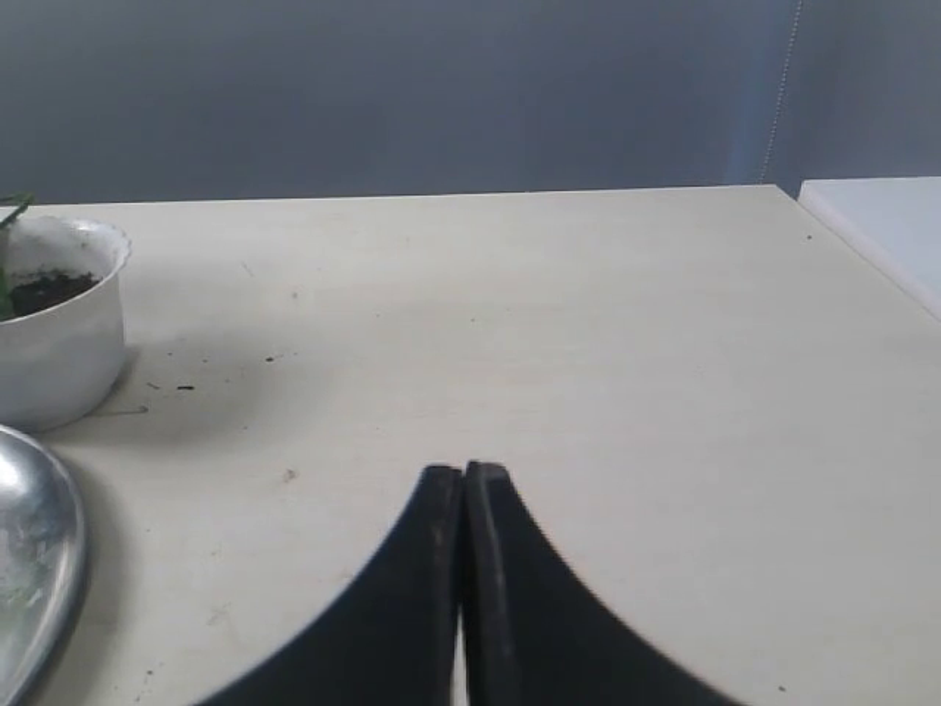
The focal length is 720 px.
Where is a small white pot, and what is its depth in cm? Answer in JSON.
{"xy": [63, 353], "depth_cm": 36.7}
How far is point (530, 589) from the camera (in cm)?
8.0
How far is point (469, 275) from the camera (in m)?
0.553
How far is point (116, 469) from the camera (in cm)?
37.7
